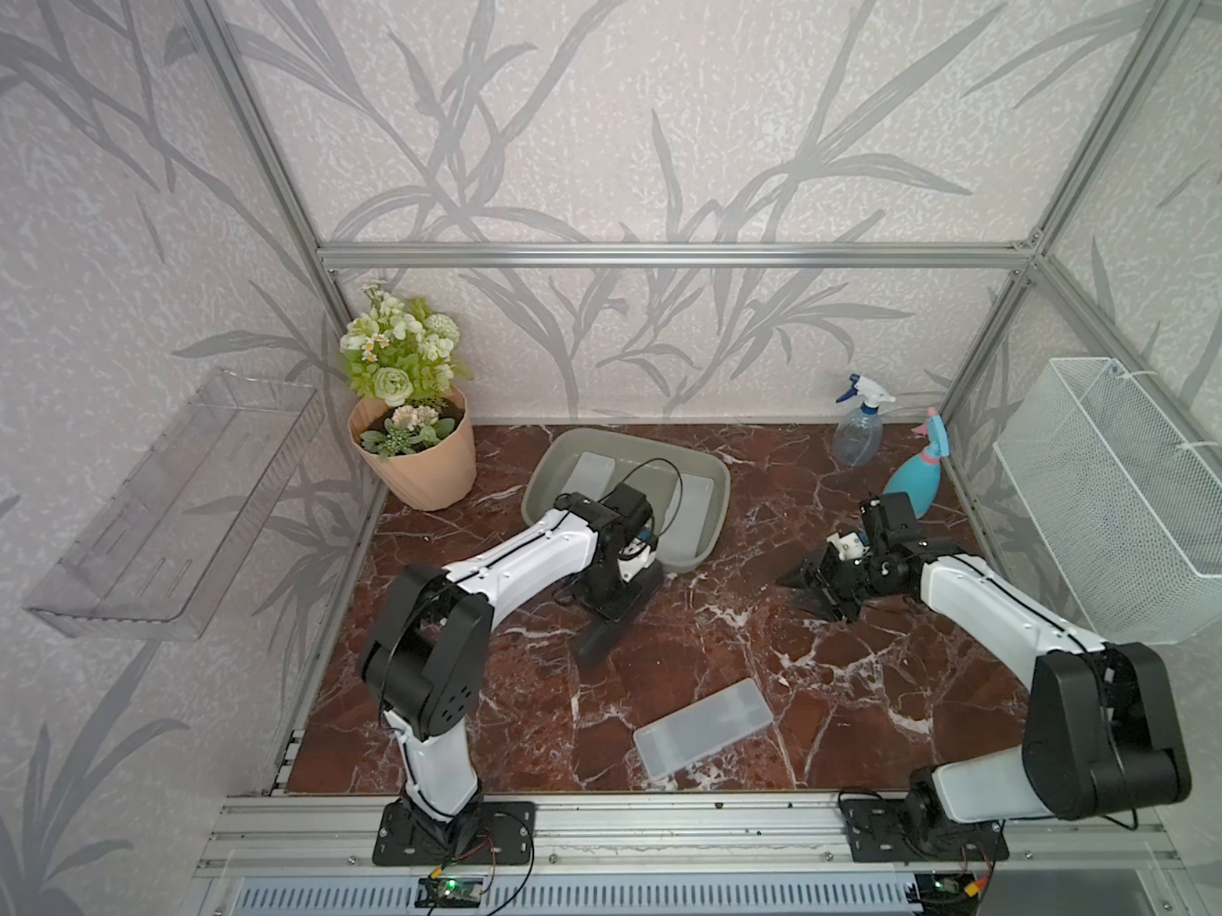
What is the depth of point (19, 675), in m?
0.53
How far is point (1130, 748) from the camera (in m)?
0.45
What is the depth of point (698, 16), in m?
0.74
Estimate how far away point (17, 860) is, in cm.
52.7
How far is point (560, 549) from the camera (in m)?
0.60
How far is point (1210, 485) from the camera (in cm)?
65.5
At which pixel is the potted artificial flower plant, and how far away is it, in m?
(416, 429), 0.957 m
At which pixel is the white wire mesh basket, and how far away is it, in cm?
(1160, 554), 61.5 cm
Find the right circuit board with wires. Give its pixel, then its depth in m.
(946, 901), 0.726 m
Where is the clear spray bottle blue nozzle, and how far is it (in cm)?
(858, 437), 116.7 cm
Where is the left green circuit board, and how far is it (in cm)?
(430, 892), 71.2 cm
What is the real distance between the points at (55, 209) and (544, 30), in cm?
57.5
